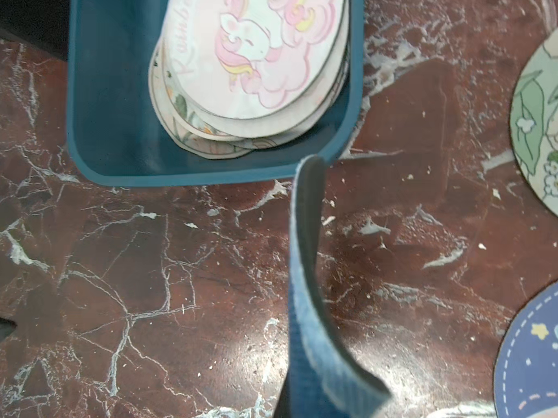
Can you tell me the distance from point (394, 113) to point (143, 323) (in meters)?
0.317

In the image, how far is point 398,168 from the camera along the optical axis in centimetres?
22.6

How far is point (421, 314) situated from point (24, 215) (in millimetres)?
467

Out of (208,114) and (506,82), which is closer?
(506,82)

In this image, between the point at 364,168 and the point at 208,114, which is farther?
the point at 208,114

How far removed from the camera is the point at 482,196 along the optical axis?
20.2 centimetres

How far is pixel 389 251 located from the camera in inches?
8.82

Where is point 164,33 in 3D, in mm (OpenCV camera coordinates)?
(-113, -165, 294)

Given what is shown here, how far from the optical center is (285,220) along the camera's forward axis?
25.9 centimetres

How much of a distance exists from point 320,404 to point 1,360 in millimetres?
486

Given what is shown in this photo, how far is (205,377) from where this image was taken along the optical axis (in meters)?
0.277

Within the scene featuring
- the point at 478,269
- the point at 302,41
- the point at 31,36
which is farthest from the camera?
the point at 31,36

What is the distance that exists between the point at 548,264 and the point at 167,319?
1.119 feet

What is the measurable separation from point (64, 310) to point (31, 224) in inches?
4.38

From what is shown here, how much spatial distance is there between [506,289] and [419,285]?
6.3 cm

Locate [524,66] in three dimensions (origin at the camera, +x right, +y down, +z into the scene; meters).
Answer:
(0.195, -0.105, 0.197)

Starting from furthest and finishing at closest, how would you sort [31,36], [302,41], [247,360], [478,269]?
1. [31,36]
2. [247,360]
3. [302,41]
4. [478,269]

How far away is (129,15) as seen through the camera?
1.012 feet

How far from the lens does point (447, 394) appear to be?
201mm

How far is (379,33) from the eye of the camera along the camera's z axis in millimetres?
238

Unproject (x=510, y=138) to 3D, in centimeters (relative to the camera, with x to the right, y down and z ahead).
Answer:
(18.3, -5.2, 19.6)

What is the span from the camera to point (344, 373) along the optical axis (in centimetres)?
5.5

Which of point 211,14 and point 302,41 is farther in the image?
point 211,14
